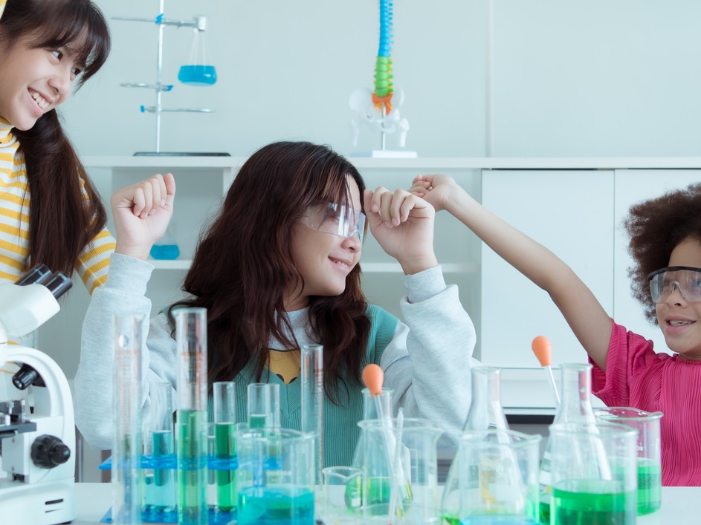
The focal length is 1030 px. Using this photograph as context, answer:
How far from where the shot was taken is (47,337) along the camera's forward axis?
3.11 meters

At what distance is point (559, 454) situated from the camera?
1191 mm

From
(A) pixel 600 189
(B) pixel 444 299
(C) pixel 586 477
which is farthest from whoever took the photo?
(A) pixel 600 189

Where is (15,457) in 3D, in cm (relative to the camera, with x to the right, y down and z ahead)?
(-42, 24, 129)

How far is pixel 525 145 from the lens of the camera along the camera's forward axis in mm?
3133

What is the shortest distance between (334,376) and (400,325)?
18 cm

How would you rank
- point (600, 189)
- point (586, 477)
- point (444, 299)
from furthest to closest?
1. point (600, 189)
2. point (444, 299)
3. point (586, 477)

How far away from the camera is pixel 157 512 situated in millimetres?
1226

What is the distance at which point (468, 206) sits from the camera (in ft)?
6.28

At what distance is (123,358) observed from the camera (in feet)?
3.88

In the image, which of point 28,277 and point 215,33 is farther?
point 215,33

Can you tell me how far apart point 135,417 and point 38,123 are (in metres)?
0.89

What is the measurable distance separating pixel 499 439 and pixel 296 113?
2.08 meters

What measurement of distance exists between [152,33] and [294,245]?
1487 mm

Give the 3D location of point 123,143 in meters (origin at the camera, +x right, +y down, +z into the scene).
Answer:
(-0.70, -0.37, 3.14)

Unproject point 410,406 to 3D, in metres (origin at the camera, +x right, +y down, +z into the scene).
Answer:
(0.10, 0.24, 1.74)

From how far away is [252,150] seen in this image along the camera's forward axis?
3113 mm

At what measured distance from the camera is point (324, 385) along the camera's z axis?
186 cm

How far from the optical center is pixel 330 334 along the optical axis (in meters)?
1.88

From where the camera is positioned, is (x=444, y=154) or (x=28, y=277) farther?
(x=444, y=154)

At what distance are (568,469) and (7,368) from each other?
0.88 meters

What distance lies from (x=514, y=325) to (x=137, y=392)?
1681 mm

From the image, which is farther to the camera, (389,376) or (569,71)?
(569,71)
